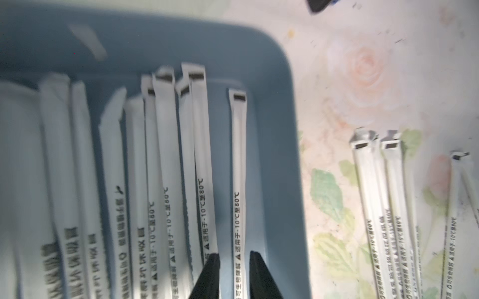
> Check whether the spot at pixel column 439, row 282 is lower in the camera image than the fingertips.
Yes.
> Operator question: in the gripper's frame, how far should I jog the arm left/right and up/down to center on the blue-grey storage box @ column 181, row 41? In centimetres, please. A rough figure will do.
You'd move 3 centimetres to the left and 10 centimetres up.
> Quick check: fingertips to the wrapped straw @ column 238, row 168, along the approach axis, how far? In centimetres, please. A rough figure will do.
5 centimetres forward.
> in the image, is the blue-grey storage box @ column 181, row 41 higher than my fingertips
Yes.
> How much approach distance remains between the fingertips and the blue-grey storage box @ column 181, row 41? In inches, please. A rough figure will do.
Approx. 2 inches.
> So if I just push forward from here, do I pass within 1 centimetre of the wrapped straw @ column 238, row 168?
No
